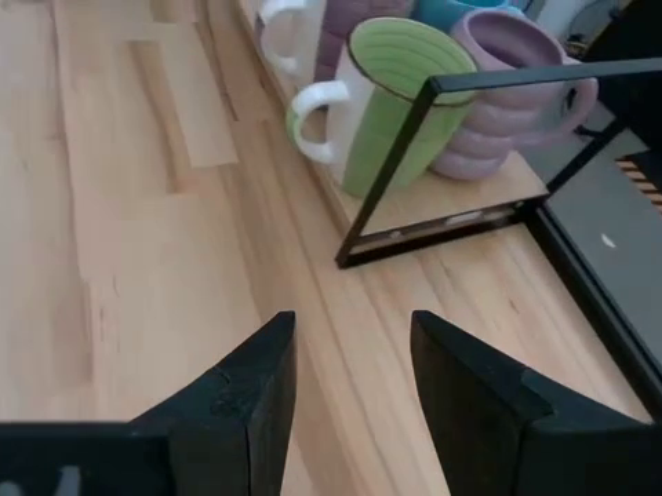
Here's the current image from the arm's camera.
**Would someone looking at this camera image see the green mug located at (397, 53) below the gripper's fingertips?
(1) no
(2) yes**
(1) no

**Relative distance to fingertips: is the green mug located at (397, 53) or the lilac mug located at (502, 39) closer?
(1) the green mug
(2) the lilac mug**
(1) the green mug

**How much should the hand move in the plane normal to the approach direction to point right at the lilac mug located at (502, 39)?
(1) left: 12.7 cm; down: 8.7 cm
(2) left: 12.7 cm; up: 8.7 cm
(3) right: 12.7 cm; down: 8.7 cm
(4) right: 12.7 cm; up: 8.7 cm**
(4) right: 12.7 cm; up: 8.7 cm

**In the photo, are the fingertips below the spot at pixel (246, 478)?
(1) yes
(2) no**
(2) no

